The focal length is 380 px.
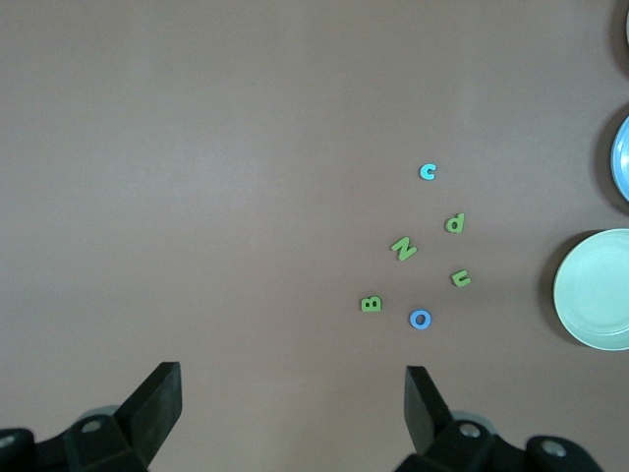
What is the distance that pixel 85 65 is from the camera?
2.001 feet

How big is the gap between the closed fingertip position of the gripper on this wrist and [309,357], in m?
0.508

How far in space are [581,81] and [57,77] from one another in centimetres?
83.9

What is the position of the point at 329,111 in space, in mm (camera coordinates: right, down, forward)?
(19, -206, 609)

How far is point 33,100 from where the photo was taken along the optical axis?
24.32 inches

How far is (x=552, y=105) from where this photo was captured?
60.1 centimetres

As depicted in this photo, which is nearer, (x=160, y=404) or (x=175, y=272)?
(x=160, y=404)

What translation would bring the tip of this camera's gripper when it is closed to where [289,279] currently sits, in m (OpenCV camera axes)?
(-0.037, 0.004, 0.475)

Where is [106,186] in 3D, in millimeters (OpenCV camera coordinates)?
(-351, -90, 630)

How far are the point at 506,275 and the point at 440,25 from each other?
41.6 cm

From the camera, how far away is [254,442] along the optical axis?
0.671 m

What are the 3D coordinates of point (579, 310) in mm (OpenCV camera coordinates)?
(435, 116, 628)

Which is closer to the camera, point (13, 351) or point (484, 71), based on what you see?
point (484, 71)

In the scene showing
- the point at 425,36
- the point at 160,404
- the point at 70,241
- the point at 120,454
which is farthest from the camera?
the point at 70,241

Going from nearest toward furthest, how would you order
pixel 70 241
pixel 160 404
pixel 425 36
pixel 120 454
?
pixel 120 454
pixel 160 404
pixel 425 36
pixel 70 241

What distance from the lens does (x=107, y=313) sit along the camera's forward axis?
65.3 cm

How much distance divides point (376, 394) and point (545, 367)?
29.2 cm

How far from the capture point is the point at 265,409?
0.664 meters

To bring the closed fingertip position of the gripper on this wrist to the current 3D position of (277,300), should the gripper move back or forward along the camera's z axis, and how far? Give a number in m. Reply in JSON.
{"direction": "forward", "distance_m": 0.479}

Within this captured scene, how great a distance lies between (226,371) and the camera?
0.659m

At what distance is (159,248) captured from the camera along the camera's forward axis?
25.15 inches

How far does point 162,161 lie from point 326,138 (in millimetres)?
272

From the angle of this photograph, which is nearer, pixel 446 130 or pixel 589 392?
pixel 446 130

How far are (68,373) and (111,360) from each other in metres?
0.083

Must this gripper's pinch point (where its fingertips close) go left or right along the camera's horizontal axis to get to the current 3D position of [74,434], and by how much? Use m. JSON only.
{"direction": "left", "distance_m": 0.057}

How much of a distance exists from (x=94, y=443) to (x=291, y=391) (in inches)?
23.45

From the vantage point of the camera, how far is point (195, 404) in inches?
26.23
